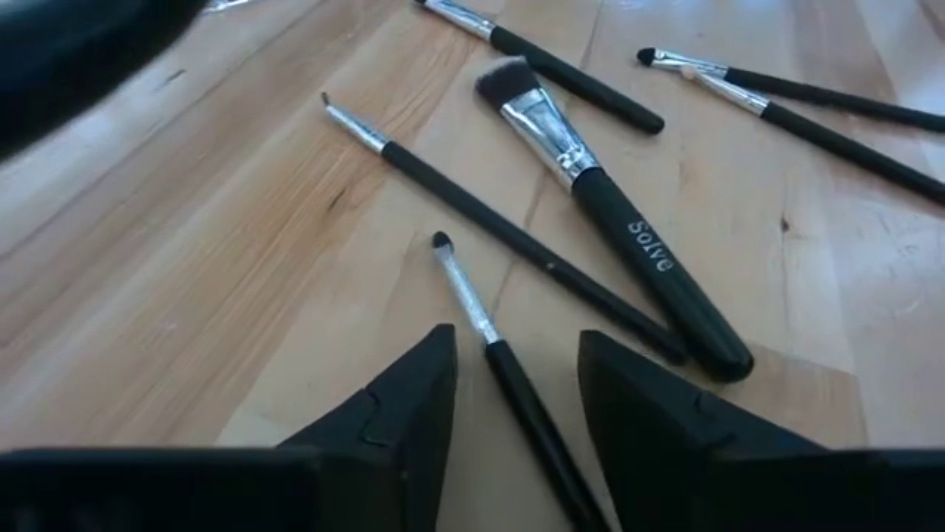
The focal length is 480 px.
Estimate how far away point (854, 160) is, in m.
0.16
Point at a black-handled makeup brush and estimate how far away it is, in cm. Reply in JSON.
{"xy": [510, 89], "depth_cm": 16.2}
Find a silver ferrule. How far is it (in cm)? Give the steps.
Pixel: (533, 116)
Opposite edges: (533, 149), (568, 122)
Size in pixels = √((568 - 533)² + (149 - 122)²) = 44 px
Actual size ≈ 1.4 cm
Distance = focal length × actual size / size in pixels = 480 × 1.4 / 44 = 15.3 cm
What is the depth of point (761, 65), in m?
0.19
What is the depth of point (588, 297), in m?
0.12
